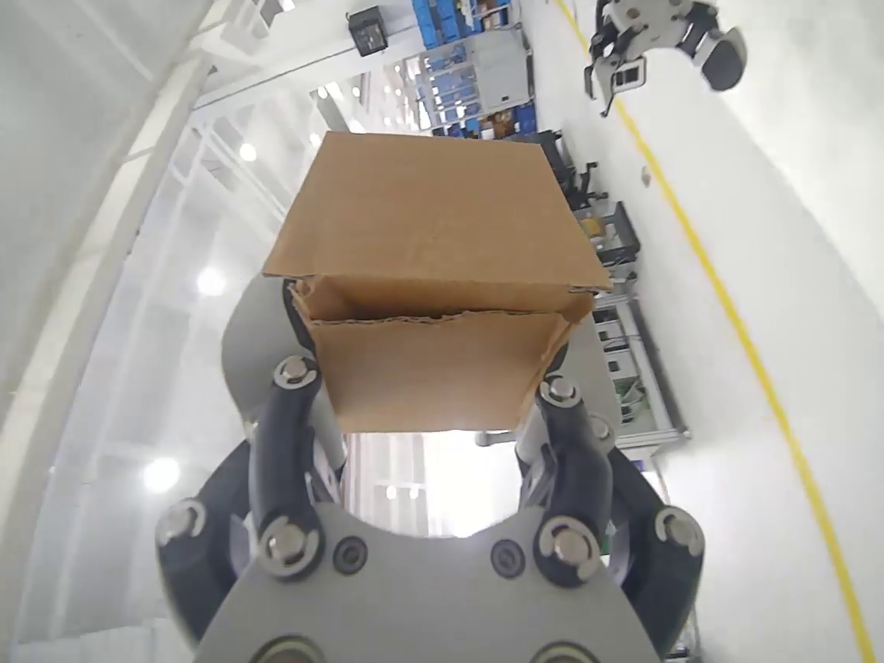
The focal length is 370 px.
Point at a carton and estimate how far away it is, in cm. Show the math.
Location: (433, 248)
Endpoints: (286, 281), (597, 291)
Size in pixels = sqrt((597 - 286)^2 + (291 - 281)^2) = 311 px
Real size ≈ 7.7 cm
Distance from the camera = focal length * real size / size in pixels = 370 * 7.7 / 311 = 9.2 cm
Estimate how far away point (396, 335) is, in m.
0.097
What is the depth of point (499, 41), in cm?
565.3
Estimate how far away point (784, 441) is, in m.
1.534
